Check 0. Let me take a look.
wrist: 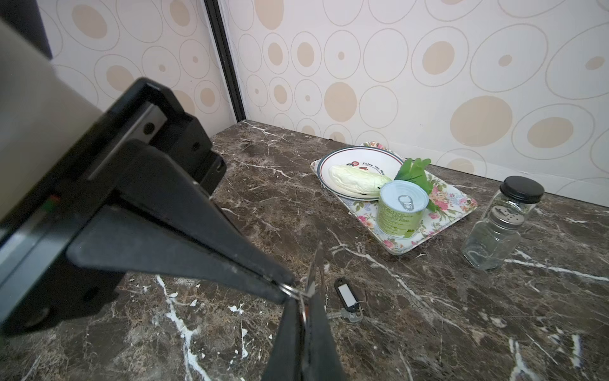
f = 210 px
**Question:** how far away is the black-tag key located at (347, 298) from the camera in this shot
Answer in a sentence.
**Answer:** The camera sees the black-tag key located at (347, 298) at a depth of 29.7 centimetres.

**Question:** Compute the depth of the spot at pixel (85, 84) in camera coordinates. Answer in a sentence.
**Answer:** The distance between the lens and the spot at pixel (85, 84) is 50.7 centimetres.

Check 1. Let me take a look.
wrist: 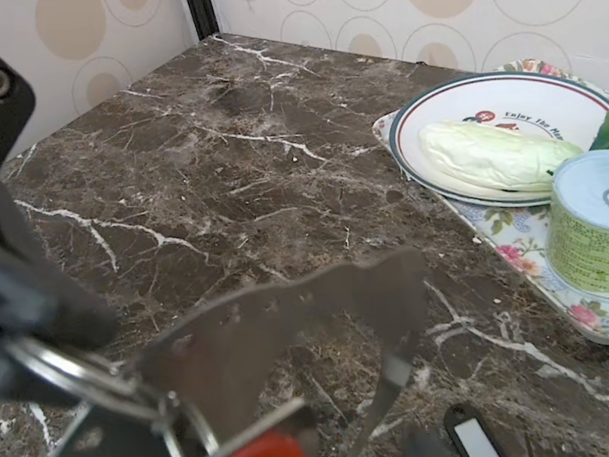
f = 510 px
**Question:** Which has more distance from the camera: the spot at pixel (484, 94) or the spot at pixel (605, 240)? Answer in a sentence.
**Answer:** Between the spot at pixel (605, 240) and the spot at pixel (484, 94), the more distant from the lens is the spot at pixel (484, 94).

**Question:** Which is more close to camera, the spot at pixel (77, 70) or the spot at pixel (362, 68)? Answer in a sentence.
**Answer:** Between the spot at pixel (77, 70) and the spot at pixel (362, 68), the one that comes first in depth is the spot at pixel (362, 68).

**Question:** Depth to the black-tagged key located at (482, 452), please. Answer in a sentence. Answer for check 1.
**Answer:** The distance between the lens and the black-tagged key located at (482, 452) is 29.1 centimetres.

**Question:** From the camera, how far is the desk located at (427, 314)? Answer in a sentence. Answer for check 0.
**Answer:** The distance from the camera to the desk located at (427, 314) comes out to 27.8 centimetres.

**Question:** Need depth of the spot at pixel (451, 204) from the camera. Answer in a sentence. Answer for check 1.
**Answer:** The spot at pixel (451, 204) has a depth from the camera of 42.9 centimetres.

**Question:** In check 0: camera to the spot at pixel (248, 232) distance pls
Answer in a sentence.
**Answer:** The distance from the camera to the spot at pixel (248, 232) comes out to 40.6 centimetres.

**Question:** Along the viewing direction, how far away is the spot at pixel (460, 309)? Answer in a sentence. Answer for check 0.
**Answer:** The spot at pixel (460, 309) sits 28.0 centimetres from the camera.

